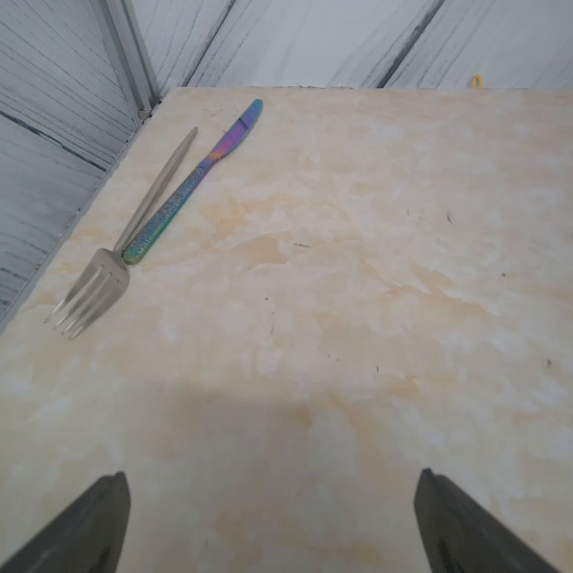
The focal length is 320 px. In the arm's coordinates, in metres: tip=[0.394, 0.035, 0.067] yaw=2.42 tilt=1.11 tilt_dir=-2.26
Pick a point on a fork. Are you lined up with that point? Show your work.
Fork: at (90, 292)
Going straight down, the gripper lands at: (267, 502)
Offset right in the image ≈ -0.105 m
Offset up in the image ≈ 0.103 m
Image right, in the arm's axes = (cos(yaw), sin(yaw)) = (cos(2.42), sin(2.42)) = (-0.751, 0.661)
Image up, in the arm's axes = (-sin(yaw), cos(yaw)) = (-0.661, -0.751)
Move = offset right × image right + offset up × image up = -0.105 × (-0.751, 0.661) + 0.103 × (-0.661, -0.751) = (0.011, -0.147) m
Target = tip + move = (0.394, 0.035) + (0.011, -0.147) = (0.405, -0.112) m
Distance to move = √(0.011² + (-0.147)²) = 0.147 m
Lined up (within 0.02 m)? 0.147 ≥ 0.02, so no
